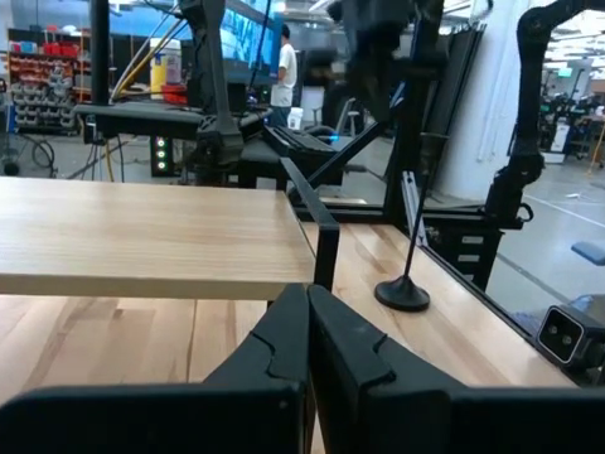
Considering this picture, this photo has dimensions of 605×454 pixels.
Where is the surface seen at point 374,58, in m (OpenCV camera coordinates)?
(0.086, -0.202, 0.499)

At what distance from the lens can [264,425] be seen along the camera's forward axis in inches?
1.43

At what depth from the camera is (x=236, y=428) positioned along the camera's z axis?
3.6 centimetres

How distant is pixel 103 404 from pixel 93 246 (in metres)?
0.22

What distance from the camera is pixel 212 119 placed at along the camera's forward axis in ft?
2.22

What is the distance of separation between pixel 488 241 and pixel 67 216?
86.2 cm

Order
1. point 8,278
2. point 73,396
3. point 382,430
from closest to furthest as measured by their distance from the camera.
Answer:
point 73,396 < point 382,430 < point 8,278

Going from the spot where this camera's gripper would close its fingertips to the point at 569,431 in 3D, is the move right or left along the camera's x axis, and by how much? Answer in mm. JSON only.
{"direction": "right", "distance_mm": 23}

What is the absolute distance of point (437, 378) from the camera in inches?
2.43

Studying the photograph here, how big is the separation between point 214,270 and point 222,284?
0.044 ft

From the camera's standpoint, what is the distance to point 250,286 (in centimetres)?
20.8

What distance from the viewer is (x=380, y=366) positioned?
2.56 inches

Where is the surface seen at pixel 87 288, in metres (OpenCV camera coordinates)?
(-0.108, 0.031, 0.195)

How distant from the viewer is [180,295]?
203 millimetres

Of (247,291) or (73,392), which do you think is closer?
(73,392)

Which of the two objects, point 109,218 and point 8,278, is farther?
point 109,218

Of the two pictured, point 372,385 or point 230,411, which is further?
point 372,385

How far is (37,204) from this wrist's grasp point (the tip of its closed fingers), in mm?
270

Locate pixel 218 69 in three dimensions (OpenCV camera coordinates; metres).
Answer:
(-0.139, -0.258, 0.664)

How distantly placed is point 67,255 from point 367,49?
418 mm

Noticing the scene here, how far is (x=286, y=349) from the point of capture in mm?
69

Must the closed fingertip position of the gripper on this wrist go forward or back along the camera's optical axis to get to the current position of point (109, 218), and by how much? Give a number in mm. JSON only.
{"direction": "forward", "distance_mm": 165}

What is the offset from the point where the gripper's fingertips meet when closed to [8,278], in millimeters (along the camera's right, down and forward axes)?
(-146, 5, 78)

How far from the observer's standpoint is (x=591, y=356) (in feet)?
1.25

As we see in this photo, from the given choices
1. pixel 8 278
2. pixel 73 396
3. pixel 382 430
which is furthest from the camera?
pixel 8 278

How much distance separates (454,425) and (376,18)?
0.52 metres

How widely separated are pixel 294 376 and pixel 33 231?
9.76 inches
